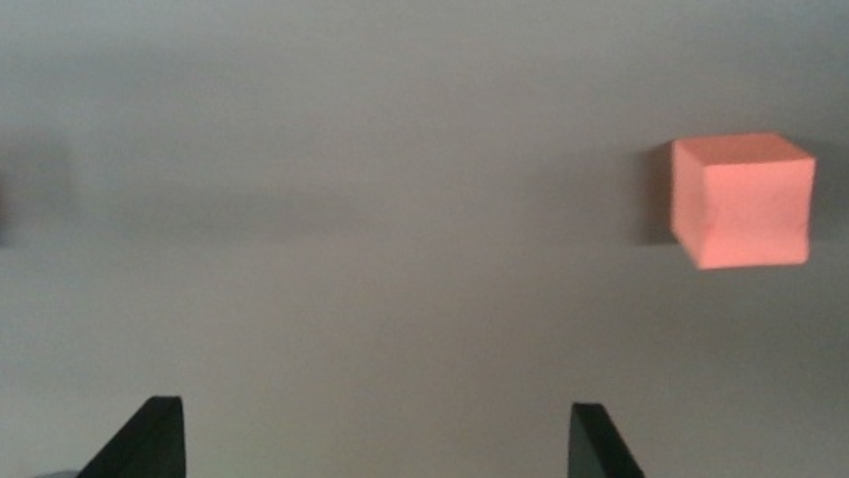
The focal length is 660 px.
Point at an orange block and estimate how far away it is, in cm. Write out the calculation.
Pixel: (741, 188)
Edge pixels: (672, 200), (809, 200)
Size in pixels = 809 - 672 = 137 px
Real size ≈ 7.4 cm
Distance from the camera = focal length × real size / size in pixels = 660 × 7.4 / 137 = 35.6 cm
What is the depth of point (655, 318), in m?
0.45
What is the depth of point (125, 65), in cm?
42.6
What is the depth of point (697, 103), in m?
0.40
